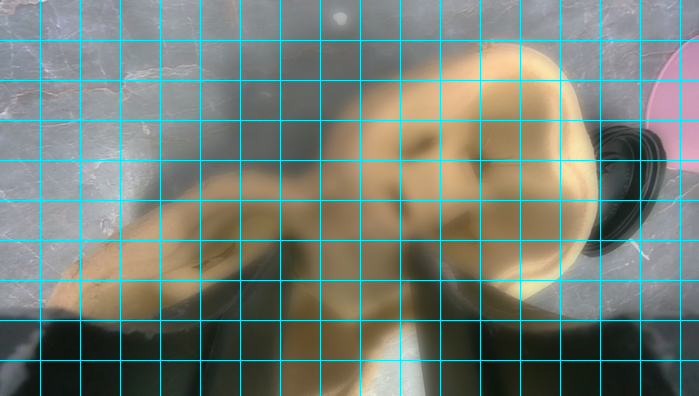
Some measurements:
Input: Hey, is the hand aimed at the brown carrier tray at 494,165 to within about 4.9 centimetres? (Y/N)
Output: N.
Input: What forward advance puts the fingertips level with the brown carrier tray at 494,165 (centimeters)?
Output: 4 centimetres.
